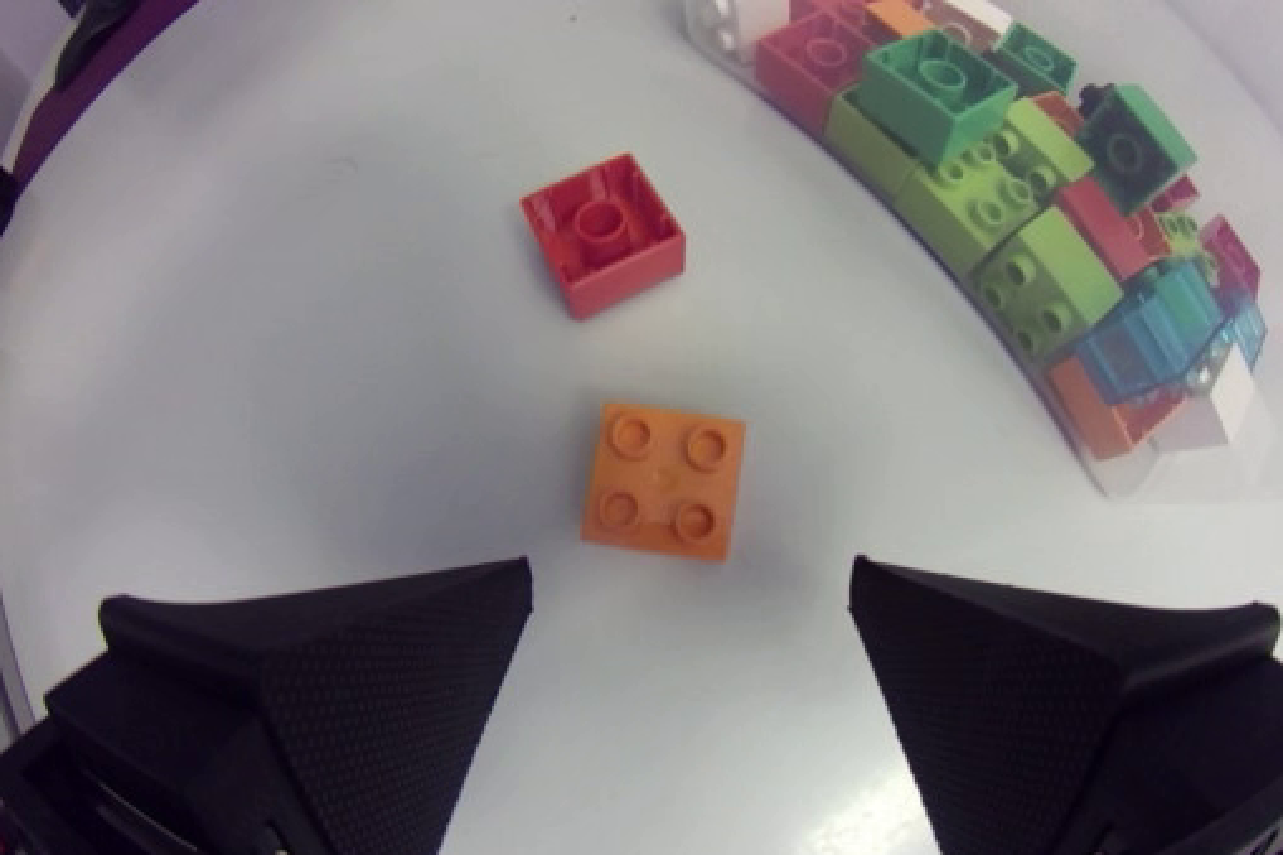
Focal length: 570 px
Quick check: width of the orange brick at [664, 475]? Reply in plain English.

From the image, the width of the orange brick at [664, 475] is estimated at 1.2 inches.

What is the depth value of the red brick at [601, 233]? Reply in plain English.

The red brick at [601, 233] sits 5.7 inches from the camera.

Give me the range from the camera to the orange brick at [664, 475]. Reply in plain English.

The orange brick at [664, 475] sits 4.8 inches from the camera.

